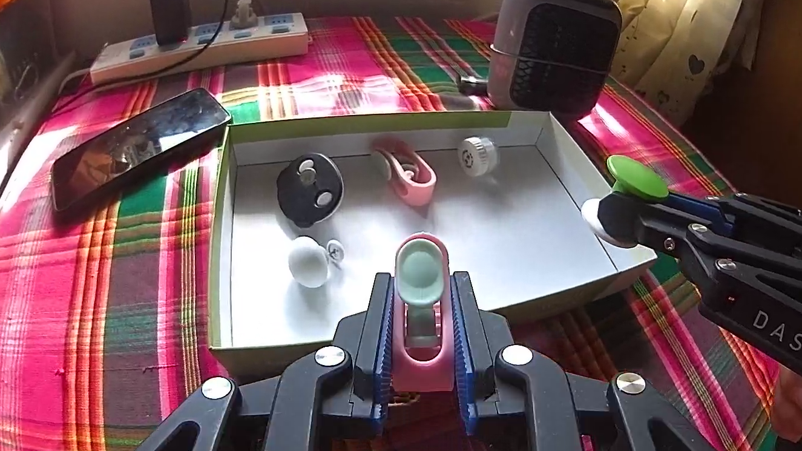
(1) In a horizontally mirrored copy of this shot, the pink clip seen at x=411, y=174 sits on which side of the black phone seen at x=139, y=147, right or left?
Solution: left
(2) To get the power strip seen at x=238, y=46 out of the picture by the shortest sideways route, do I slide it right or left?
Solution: left
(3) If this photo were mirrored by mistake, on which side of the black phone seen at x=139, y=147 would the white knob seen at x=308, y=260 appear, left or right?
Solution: left
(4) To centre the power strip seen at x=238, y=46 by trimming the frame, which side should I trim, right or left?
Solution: right
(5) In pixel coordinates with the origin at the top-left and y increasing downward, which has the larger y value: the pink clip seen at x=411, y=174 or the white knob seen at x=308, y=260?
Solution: the white knob
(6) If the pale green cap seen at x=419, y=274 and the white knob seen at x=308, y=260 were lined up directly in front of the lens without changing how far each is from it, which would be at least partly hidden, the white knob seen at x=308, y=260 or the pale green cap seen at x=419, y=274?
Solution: the white knob
